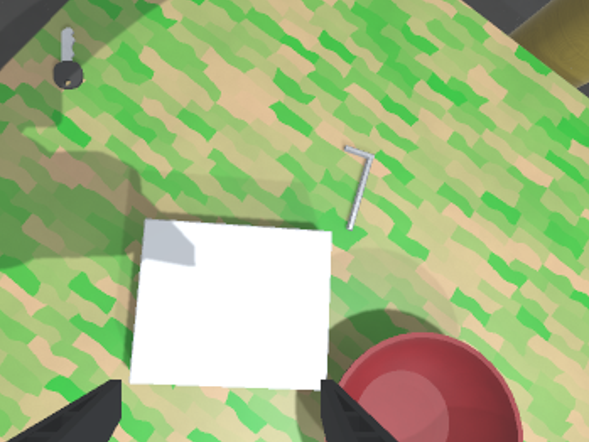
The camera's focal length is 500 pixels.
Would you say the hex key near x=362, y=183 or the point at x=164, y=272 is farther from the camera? hex key near x=362, y=183
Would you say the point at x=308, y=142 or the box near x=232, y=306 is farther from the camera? point at x=308, y=142
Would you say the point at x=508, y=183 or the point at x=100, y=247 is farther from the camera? point at x=508, y=183
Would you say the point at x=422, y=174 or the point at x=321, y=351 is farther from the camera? point at x=422, y=174
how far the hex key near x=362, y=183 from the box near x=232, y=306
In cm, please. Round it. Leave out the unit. 12
